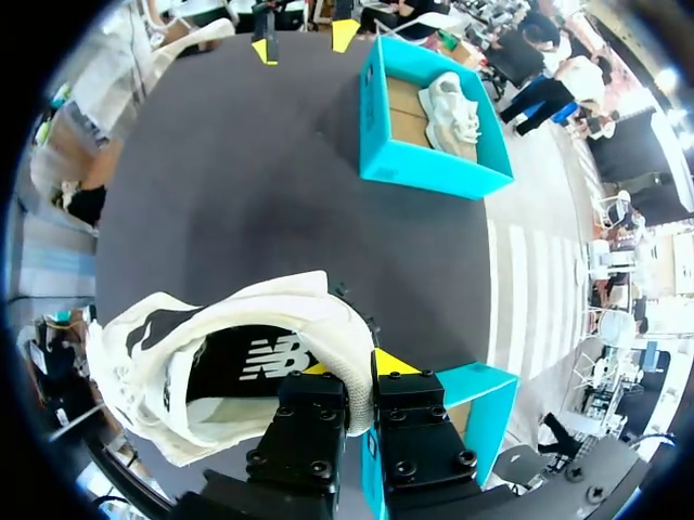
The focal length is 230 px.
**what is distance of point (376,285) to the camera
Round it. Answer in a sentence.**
From the lens, point (376,285) is about 17 in away.

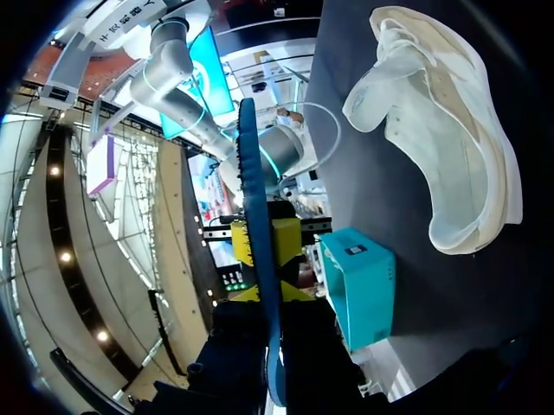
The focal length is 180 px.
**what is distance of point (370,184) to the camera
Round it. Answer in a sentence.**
From the lens, point (370,184) is about 17 in away.

